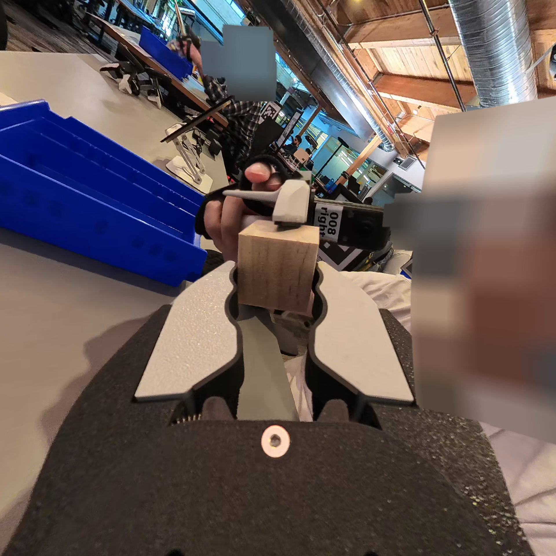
Q: The surface at (x=525, y=10): more than 4.2 meters from the lens or not?
A: no
Q: The surface at (x=237, y=346): more than 0.1 meters from the lens or not?
A: no
Q: The surface at (x=102, y=10): more than 2 meters from the lens or not?
A: yes
Q: The surface at (x=165, y=68): more than 1 meter from the lens or not?
A: yes
Q: The surface at (x=19, y=471): more than 0.32 meters from the lens or not?
A: no
Q: The surface at (x=258, y=108): more than 5 meters from the lens or not?
A: no
